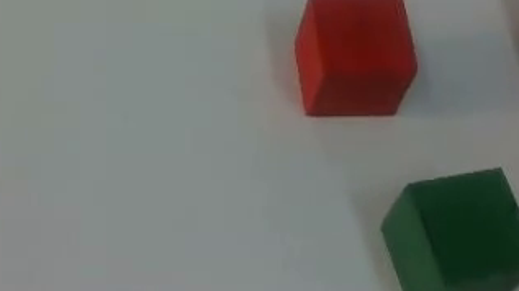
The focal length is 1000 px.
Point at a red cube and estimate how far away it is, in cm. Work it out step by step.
Position in the image: (357, 53)
Edge pixels: (295, 55), (414, 52)
Apparent size = sqrt((414 - 295)**2 + (55 - 52)**2) = 119 px
True size ~ 6.4 cm
Distance = focal length * true size / apparent size = 1000 * 6.4 / 119 = 53.8 cm
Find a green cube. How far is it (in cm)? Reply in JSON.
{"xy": [462, 241], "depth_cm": 45.7}
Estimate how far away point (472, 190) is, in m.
0.470
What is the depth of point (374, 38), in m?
0.508
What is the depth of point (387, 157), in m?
0.530
